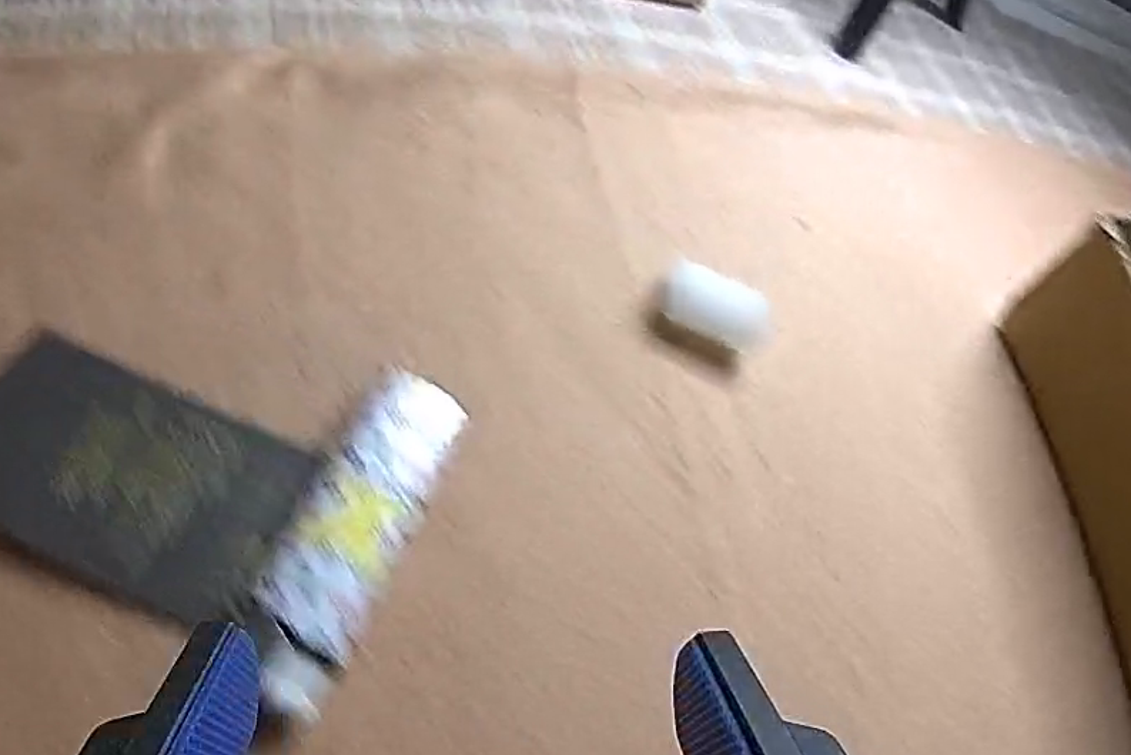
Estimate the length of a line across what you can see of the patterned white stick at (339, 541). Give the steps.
Actual size ≈ 2.3 cm
Edge pixels: (294, 517), (391, 569)
Size in pixels = sqrt((391 - 294)^2 + (569 - 517)^2) = 110 px
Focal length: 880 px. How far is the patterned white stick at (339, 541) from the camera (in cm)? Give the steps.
Distance = focal length * actual size / size in pixels = 880 * 2.3 / 110 = 18.4 cm
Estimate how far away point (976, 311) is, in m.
0.289
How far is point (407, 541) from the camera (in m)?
0.195
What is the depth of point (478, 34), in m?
0.292
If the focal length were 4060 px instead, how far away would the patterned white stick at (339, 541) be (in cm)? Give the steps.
Distance = focal length * actual size / size in pixels = 4060 * 2.3 / 110 = 84.9 cm
